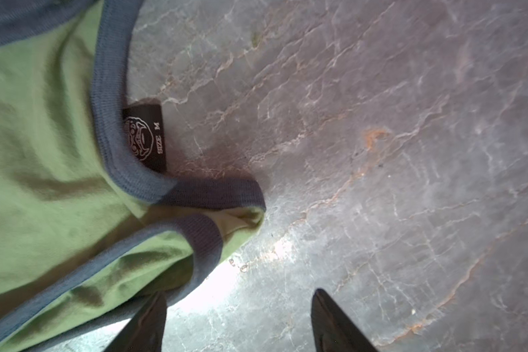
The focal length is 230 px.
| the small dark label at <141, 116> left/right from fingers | Left: 57mm |
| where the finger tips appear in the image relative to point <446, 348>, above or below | Above |
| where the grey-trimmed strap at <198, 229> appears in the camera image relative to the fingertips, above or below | Above |
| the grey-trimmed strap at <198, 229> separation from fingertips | 44mm |
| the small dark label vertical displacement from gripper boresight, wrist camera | Up: 56mm |
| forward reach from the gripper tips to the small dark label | 79mm |
